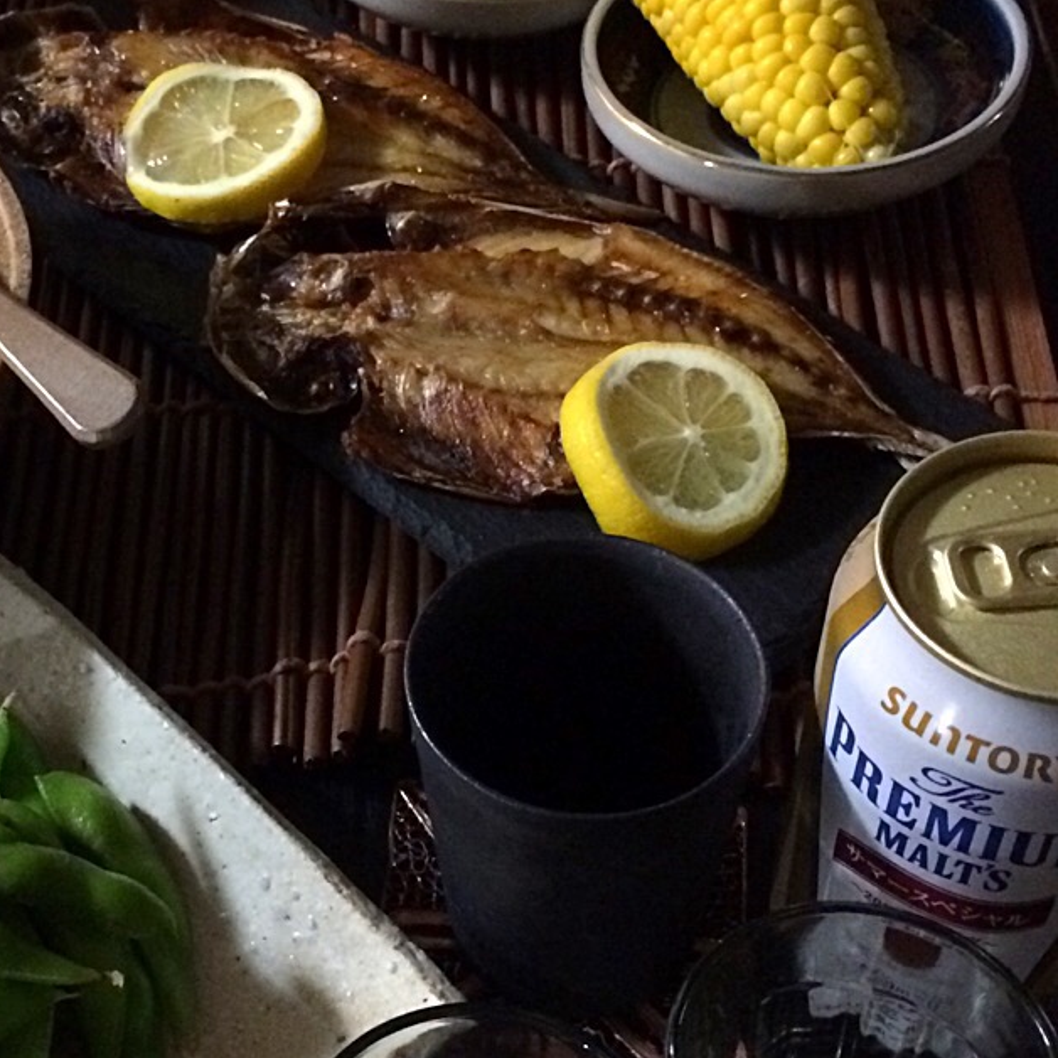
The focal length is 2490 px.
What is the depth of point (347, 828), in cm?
51.4
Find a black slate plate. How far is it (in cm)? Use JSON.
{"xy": [448, 521], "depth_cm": 54.4}
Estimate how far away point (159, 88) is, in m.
0.614
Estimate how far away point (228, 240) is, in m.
0.608
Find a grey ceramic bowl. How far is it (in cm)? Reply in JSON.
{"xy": [925, 41], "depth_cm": 62.2}
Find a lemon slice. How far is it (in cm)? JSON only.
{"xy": [676, 447], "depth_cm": 52.6}
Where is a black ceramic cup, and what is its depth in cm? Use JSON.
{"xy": [582, 760], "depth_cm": 47.0}
